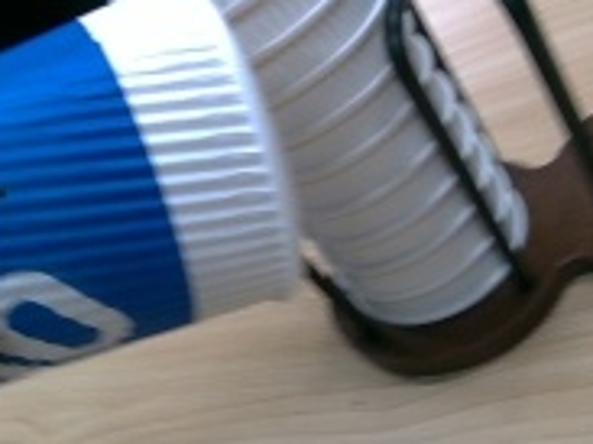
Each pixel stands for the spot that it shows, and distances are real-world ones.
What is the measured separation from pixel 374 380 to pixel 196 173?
18.5 centimetres

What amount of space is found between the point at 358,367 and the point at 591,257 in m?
0.102

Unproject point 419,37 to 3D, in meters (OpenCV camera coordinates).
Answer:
(0.042, -0.064, 0.240)

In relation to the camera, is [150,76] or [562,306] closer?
[150,76]

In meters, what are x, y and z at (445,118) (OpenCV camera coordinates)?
(0.051, -0.036, 0.243)

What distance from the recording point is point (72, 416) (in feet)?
1.273

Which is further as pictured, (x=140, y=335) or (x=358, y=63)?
(x=358, y=63)

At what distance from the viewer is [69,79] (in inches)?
4.98

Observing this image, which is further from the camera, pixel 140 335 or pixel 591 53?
pixel 591 53

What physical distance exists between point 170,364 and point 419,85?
221 mm

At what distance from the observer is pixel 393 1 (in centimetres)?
21.3

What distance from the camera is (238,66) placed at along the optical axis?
5.06 inches

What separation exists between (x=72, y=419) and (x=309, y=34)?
0.898 feet

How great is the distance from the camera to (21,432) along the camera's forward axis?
40.6 centimetres

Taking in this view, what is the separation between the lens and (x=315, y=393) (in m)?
0.304

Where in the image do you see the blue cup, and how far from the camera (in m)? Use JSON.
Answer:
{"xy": [40, 160], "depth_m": 0.123}

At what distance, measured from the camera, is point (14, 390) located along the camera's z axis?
441mm

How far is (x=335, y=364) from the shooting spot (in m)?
0.309
